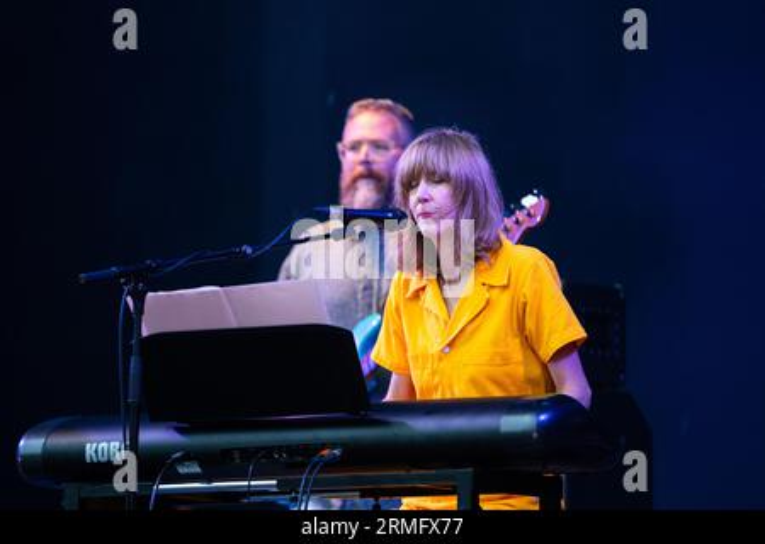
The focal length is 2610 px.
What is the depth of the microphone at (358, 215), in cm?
555.1
